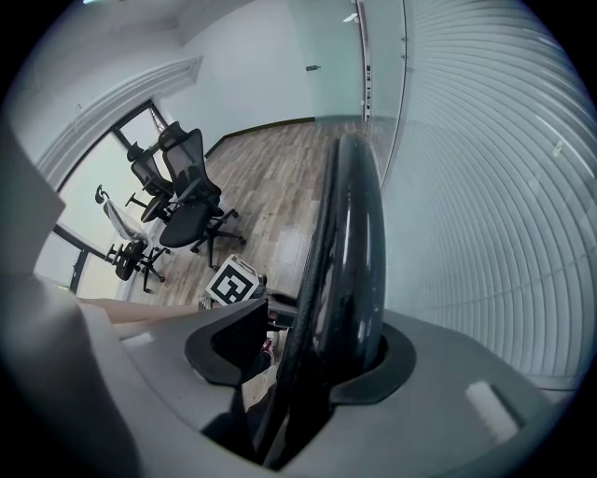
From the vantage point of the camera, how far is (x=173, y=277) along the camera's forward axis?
3.806ft

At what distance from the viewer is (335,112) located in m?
1.776

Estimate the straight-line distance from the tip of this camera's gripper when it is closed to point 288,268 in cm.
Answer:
92.8

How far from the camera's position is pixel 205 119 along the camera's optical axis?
77.36 inches

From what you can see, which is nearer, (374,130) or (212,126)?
(374,130)

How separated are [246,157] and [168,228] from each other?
63.06 inches

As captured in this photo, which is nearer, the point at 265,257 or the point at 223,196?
the point at 265,257

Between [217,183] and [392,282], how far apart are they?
88.51 inches

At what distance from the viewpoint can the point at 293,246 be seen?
1.092 m

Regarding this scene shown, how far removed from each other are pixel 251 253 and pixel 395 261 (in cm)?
104.6

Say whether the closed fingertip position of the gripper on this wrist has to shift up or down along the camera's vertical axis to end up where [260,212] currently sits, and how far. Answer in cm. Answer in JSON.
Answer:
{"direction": "up", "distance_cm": 30.3}

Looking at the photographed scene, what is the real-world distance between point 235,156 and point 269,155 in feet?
2.282

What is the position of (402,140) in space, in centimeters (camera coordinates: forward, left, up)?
(56.2, -54.5, 51.8)

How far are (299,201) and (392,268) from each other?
0.933m

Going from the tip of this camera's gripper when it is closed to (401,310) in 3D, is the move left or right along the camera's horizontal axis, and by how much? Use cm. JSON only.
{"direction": "right", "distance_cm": 49.5}

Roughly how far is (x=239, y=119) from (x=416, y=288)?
340.1 cm

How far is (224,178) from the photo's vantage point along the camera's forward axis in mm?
1774

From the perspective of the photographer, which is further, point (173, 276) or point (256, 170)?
point (256, 170)

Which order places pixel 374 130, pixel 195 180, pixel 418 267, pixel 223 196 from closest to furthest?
pixel 418 267 → pixel 195 180 → pixel 374 130 → pixel 223 196

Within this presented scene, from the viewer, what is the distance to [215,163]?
2.095 meters

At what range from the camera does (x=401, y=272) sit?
62.5 cm

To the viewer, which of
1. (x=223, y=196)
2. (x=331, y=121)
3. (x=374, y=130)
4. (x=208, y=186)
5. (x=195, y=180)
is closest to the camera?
(x=195, y=180)

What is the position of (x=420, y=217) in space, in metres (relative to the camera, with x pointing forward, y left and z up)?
(0.474, -0.494, 0.087)

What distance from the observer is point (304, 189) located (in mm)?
1340

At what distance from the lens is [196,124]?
6.125 ft

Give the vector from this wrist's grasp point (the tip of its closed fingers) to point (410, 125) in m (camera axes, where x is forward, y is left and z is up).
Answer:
(0.329, -0.508, 0.561)

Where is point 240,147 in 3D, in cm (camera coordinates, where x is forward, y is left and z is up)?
(217.1, 106.6, 163.9)
